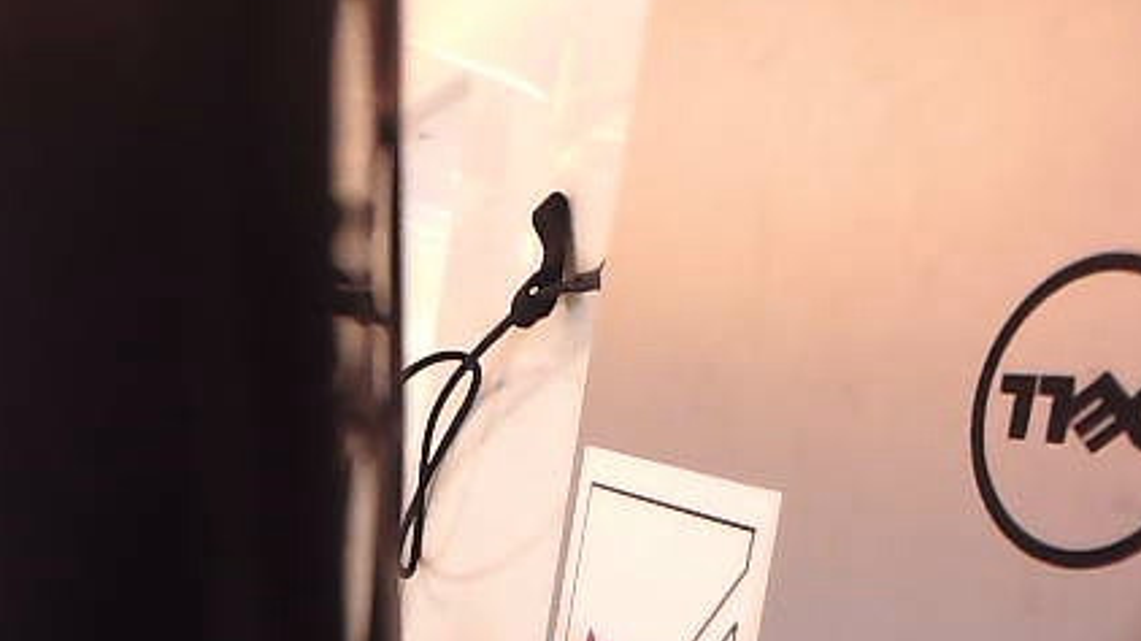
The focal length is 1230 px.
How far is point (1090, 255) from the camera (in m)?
0.158
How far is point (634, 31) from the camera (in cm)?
36.7
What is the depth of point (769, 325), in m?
0.231
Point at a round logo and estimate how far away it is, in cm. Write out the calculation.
Pixel: (1101, 401)
Edge pixels: (1067, 566), (1129, 256)
Size in the image = √((1129 - 1067)² + (566 - 256)²) = 316 px
True size ≈ 3.9 cm
Depth = focal length × true size / size in the image = 1230 × 3.9 / 316 = 15.2 cm
